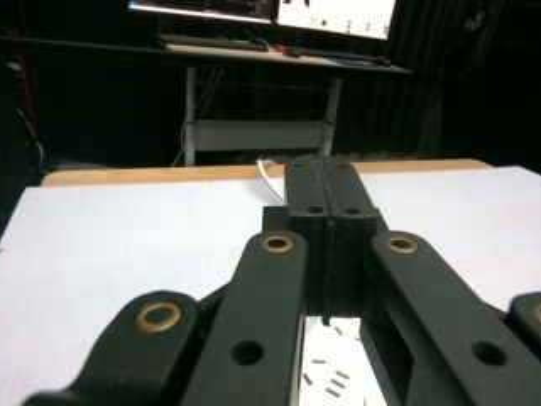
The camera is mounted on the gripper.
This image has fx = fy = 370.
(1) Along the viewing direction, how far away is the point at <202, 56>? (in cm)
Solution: About 120.5 cm
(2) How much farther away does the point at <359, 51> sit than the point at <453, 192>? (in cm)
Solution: About 157.5 cm
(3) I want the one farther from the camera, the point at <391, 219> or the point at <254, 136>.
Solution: The point at <254, 136>
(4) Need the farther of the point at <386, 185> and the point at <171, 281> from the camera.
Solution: The point at <386, 185>
